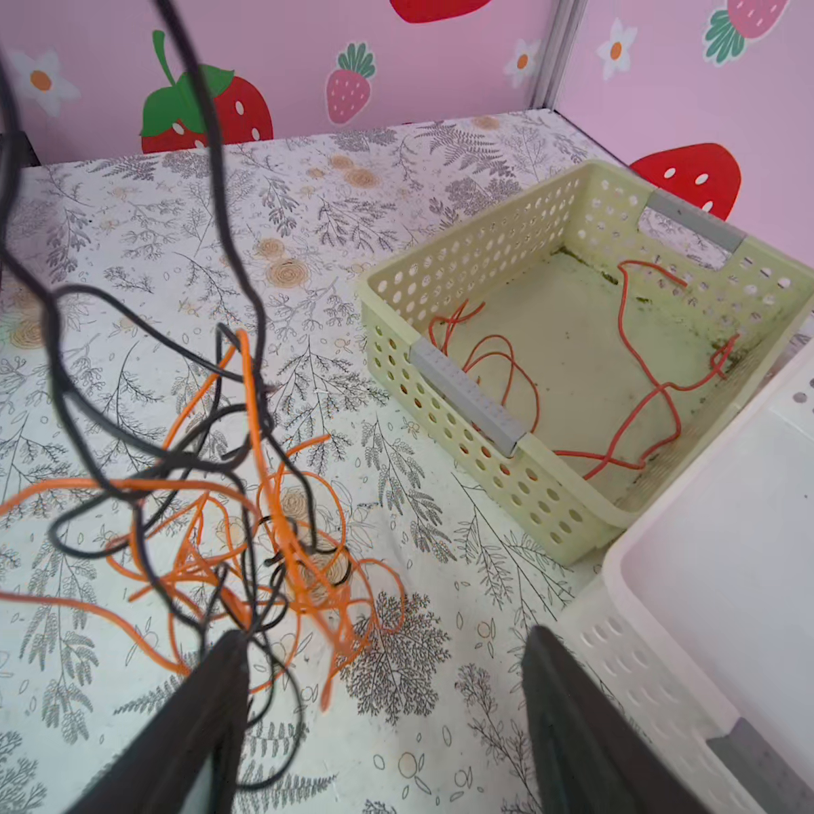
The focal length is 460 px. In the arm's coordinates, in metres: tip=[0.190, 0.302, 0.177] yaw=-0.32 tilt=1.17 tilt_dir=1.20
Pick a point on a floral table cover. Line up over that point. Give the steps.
Floral table cover: at (418, 741)
Where the gripper would land: (345, 745)
Error right in the picture ≈ 0.037 m
Error up in the picture ≈ 0.001 m
Picture right, in the arm's axes = (cos(yaw), sin(yaw)) = (cos(-0.32), sin(-0.32)) = (0.949, -0.315)
Picture up, in the arm's axes = (-sin(yaw), cos(yaw)) = (0.315, 0.949)
Move = error right × picture right + error up × picture up = 0.037 × (0.949, -0.315) + 0.001 × (0.315, 0.949) = (0.035, -0.011) m
New position = tip + move = (0.190, 0.302) + (0.035, -0.011) = (0.225, 0.291) m
Distance to move = √(0.035² + (-0.011)²) = 0.037 m
Lined up before moving (within 0.02 m)? 0.037 ≥ 0.02, so no
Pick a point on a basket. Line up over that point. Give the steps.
Basket: at (531, 258)
Where the gripper would land: (345, 745)
Error right in the picture ≈ 0.165 m
Error up in the picture ≈ 0.360 m
Picture right, in the arm's axes = (cos(yaw), sin(yaw)) = (cos(-0.32), sin(-0.32)) = (0.949, -0.315)
Picture up, in the arm's axes = (-sin(yaw), cos(yaw)) = (0.315, 0.949)
Move = error right × picture right + error up × picture up = 0.165 × (0.949, -0.315) + 0.360 × (0.315, 0.949) = (0.270, 0.290) m
New position = tip + move = (0.190, 0.302) + (0.270, 0.290) = (0.460, 0.592) m
Distance to move = √(0.270² + 0.290²) = 0.396 m
Lined up before moving (within 0.02 m)? 0.396 ≥ 0.02, so no
